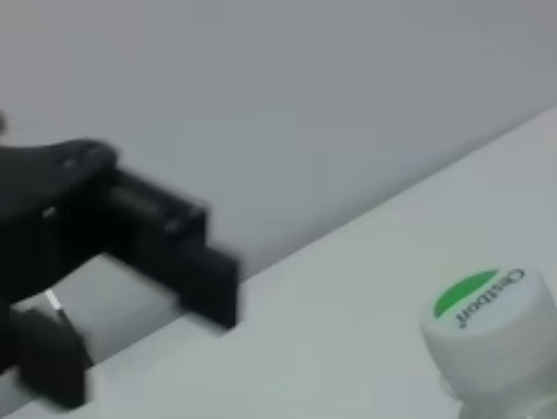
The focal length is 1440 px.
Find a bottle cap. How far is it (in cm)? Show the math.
Pixel: (496, 329)
Edges: (431, 355), (554, 303)
Size in the image = sqrt((554 - 431)^2 + (355 - 303)^2) = 134 px
Physical size: about 3.1 cm
Distance from the camera = focal length * physical size / size in the image = 1440 * 3.1 / 134 = 33.3 cm
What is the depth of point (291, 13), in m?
0.835
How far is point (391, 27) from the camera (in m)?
0.856
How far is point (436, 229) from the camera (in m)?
0.819
